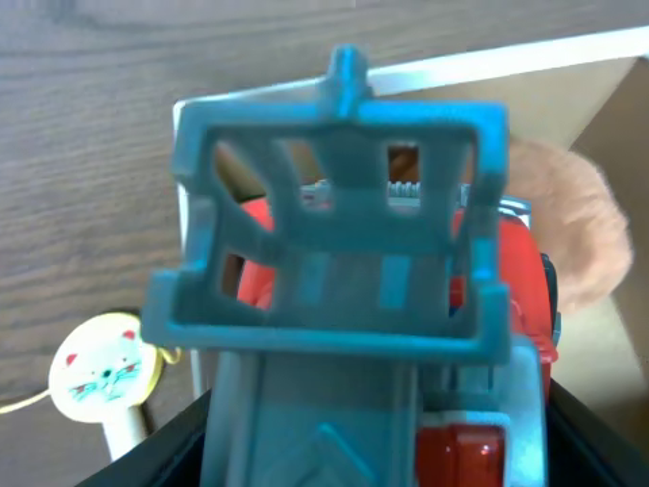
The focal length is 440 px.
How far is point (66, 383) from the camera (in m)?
0.205
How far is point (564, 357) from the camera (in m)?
0.223
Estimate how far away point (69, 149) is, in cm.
25.8
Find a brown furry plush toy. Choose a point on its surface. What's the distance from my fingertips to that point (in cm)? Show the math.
Where the fingertips would meet: pixel (378, 400), depth: about 9.5 cm
Brown furry plush toy: pixel (556, 180), depth: about 15.8 cm
Ahead = object depth - fingertip depth = 15.8 - 9.5 = 6.3 cm
Right of the fingertips: about 6.3 cm
Down from the fingertips: about -5.7 cm
Total distance = sqrt(ahead^2 + right^2 + down^2) = sqrt(6.3^2 + 6.3^2 + (-5.7)^2) = 10.6 cm
